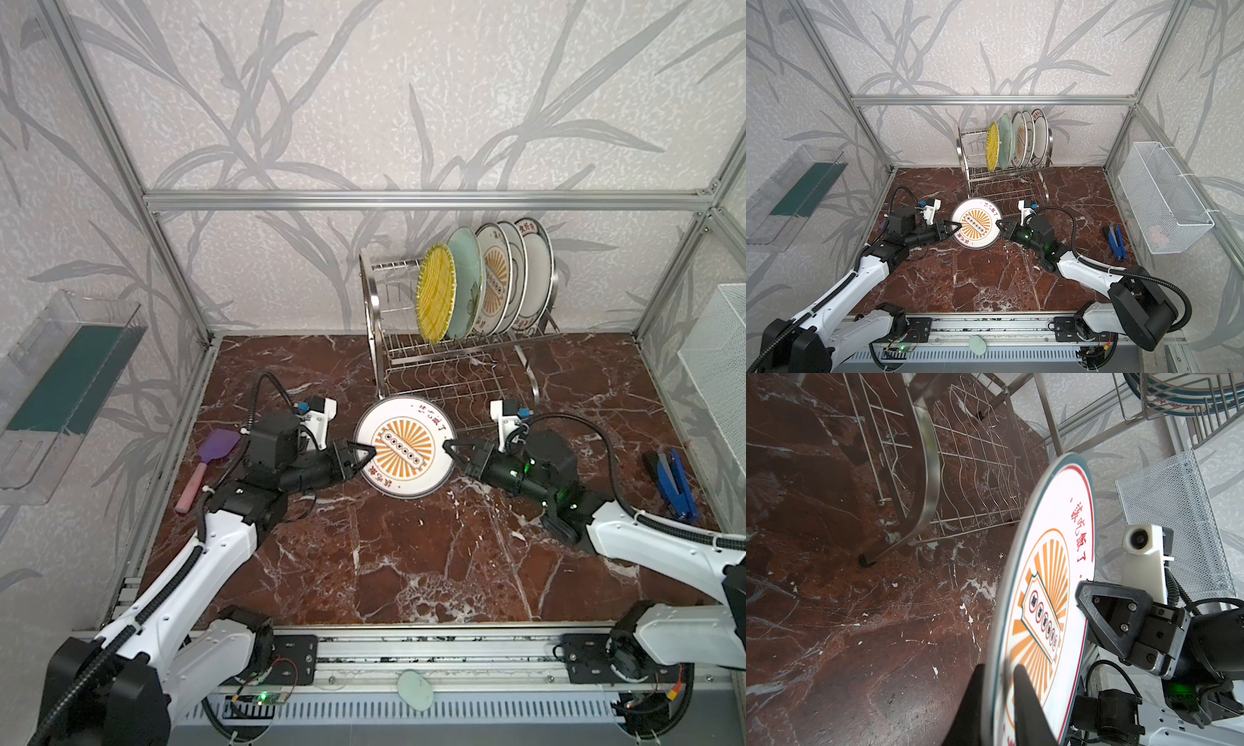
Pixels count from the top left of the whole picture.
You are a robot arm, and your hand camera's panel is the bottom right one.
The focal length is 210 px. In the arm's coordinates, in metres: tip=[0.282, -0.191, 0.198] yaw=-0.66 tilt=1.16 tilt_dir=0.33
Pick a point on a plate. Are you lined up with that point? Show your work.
Plate: pixel (1046, 580)
Where the gripper would land if lowered straight down: (845, 667)
Error right in the picture ≈ 0.030 m
Error up in the picture ≈ 0.048 m
Picture right, in the arm's axes = (cos(yaw), sin(yaw)) = (cos(-0.66), sin(-0.66)) = (0.790, -0.613)
Picture up, in the arm's axes = (-sin(yaw), cos(yaw)) = (0.613, 0.790)
Move = error right × picture right + error up × picture up = 0.030 × (0.790, -0.613) + 0.048 × (0.613, 0.790) = (0.053, 0.020) m
New position = tip + move = (0.282, -0.191) + (0.053, 0.020) = (0.335, -0.171) m
Distance to move = √(0.053² + 0.020²) = 0.057 m
Lined up (within 0.02 m)? 0.057 ≥ 0.02, so no
